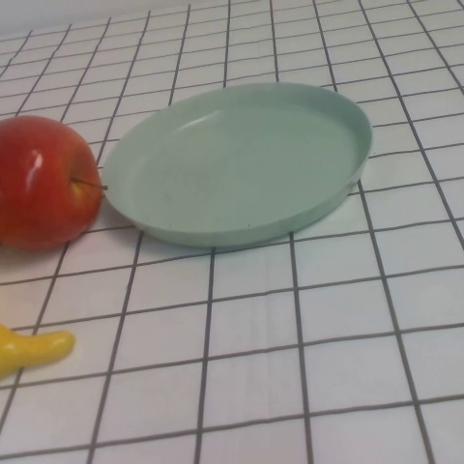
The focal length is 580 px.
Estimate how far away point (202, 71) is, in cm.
55.8
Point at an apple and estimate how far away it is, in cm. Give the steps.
Pixel: (48, 183)
Endpoints: (48, 119), (48, 247)
Span in the image = 247 − 119 = 128 px
Actual span ≈ 8.0 cm
Depth = focal length × actual span ÷ span in the image = 580 × 8.0 ÷ 128 = 36.2 cm
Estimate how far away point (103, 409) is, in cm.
29.1
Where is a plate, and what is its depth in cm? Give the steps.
Pixel: (235, 166)
Endpoints: (107, 192), (371, 139)
Span in the image = √((371 − 107)² + (192 − 139)²) = 269 px
Actual span ≈ 18.5 cm
Depth = focal length × actual span ÷ span in the image = 580 × 18.5 ÷ 269 = 39.9 cm
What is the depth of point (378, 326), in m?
0.308
